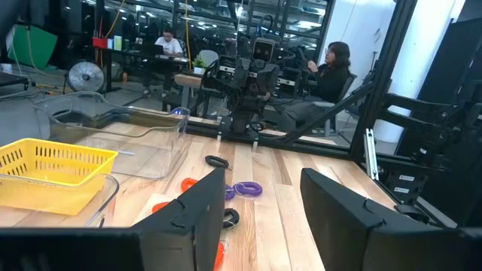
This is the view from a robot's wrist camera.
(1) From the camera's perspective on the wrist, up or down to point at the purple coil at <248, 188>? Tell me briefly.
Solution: Go down to aim at the purple coil at <248, 188>.
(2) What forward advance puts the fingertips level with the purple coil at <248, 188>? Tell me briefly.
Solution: 12.8in from the fingertips.
